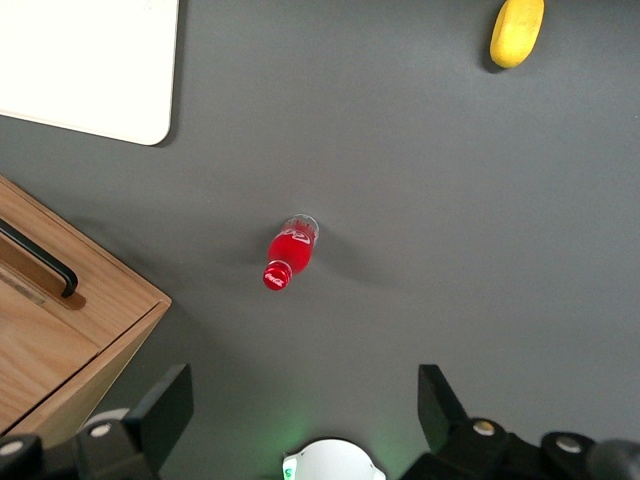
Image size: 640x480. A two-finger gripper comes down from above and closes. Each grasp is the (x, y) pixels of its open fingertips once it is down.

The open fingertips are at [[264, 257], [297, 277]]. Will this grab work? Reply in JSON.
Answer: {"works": true}

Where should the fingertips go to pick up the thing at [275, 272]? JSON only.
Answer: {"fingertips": [[260, 259], [300, 278]]}

